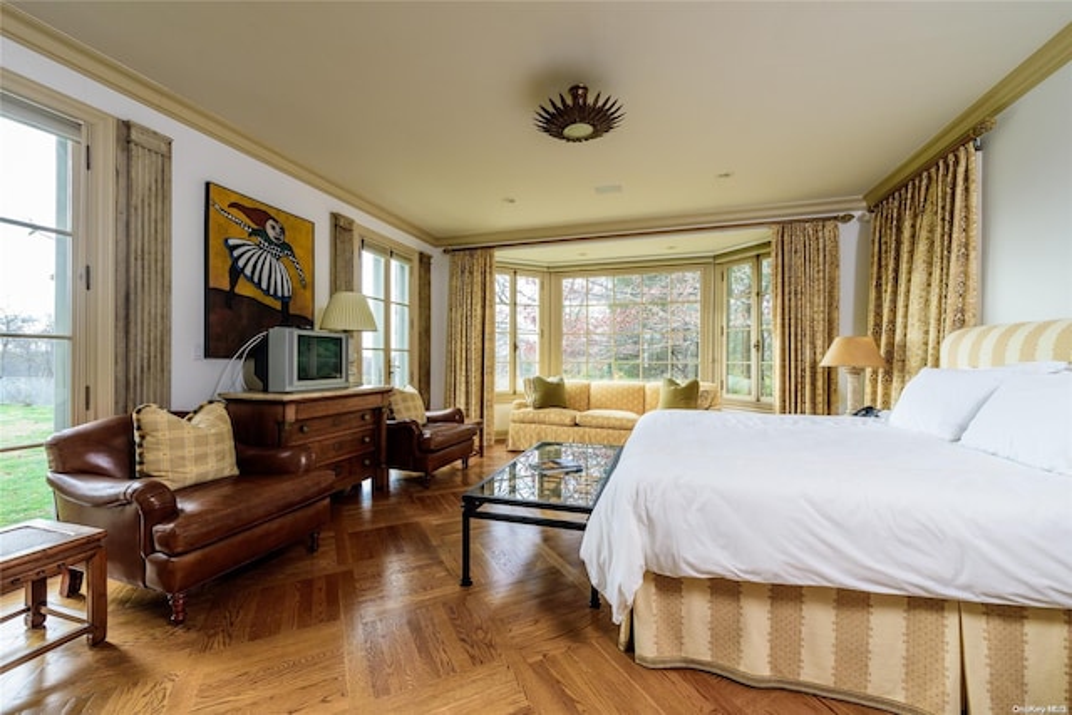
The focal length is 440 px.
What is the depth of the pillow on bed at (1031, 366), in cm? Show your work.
Endpoints: (991, 367), (1071, 366)
Actual size ≈ 33.1 cm
Apparent size = √((1071 - 991)² + (367 - 366)²) = 80 px
Depth = focal length · actual size / apparent size = 440 · 33.1 / 80 = 182.1 cm
